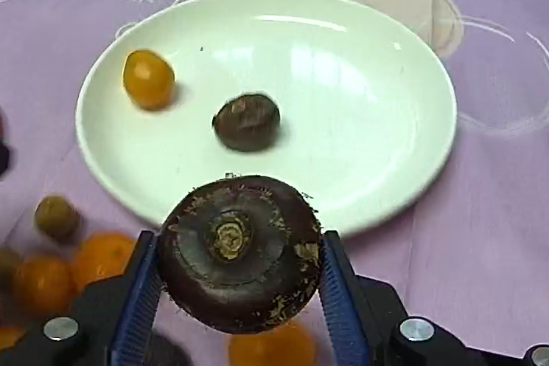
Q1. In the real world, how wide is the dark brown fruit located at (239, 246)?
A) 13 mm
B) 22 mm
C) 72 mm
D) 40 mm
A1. D

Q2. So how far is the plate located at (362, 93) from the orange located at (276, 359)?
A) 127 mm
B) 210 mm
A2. B

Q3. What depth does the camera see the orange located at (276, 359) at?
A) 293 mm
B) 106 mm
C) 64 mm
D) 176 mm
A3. D

